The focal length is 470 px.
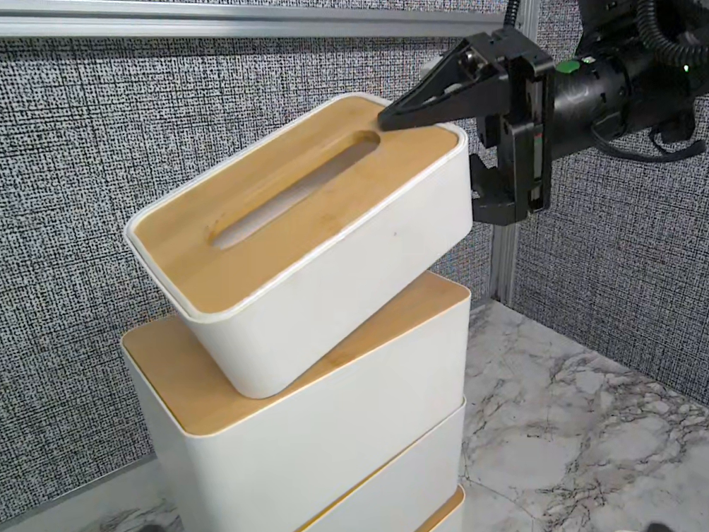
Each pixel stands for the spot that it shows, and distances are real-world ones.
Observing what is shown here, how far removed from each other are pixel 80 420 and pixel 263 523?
433 millimetres

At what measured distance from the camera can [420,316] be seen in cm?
30.8

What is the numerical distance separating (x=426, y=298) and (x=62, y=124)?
419 mm

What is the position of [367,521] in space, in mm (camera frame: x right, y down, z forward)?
(11, 168, 327)

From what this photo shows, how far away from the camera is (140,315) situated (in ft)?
1.981

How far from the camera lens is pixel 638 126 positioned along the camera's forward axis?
0.308 metres

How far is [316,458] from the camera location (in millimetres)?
275

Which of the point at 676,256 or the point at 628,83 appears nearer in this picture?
the point at 628,83

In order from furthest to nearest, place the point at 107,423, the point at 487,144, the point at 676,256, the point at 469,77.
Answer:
the point at 676,256 → the point at 107,423 → the point at 487,144 → the point at 469,77

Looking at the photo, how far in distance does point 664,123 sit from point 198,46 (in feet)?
1.562

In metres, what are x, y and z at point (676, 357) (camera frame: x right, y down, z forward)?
(0.506, 0.134, 0.697)

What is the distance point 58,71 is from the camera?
0.492 m

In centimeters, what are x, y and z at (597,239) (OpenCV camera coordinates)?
(41.0, -4.0, 76.4)

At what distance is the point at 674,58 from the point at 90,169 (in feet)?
1.761

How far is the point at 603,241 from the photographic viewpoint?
756 millimetres

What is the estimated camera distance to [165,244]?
26.0 cm

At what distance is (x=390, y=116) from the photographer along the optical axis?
10.97 inches

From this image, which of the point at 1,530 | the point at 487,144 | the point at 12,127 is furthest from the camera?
the point at 1,530

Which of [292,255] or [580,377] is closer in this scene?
[292,255]

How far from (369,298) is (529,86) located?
15.6cm

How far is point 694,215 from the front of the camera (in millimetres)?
633

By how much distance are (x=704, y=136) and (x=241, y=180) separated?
0.637m

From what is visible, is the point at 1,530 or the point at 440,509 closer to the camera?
the point at 440,509
